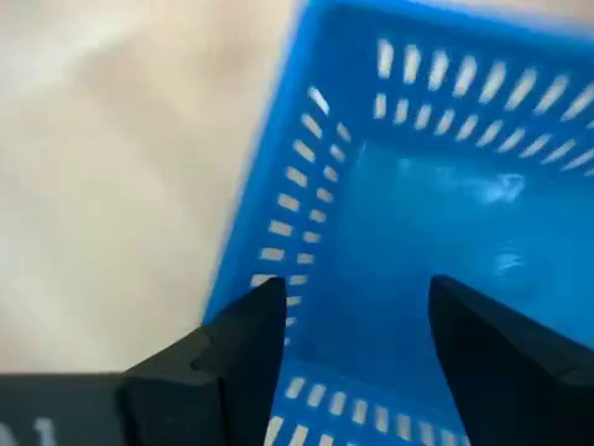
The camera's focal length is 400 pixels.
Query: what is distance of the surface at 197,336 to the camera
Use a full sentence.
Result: The scene depth at the surface at 197,336 is 7.3 centimetres.
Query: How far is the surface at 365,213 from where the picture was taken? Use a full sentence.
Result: From the viewpoint of this photo, the surface at 365,213 is 14.7 centimetres away.
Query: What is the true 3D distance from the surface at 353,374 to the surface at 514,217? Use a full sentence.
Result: Going straight from the surface at 353,374 to the surface at 514,217 covers 8.2 centimetres.
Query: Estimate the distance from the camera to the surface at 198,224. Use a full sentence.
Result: The depth of the surface at 198,224 is 14.7 centimetres.
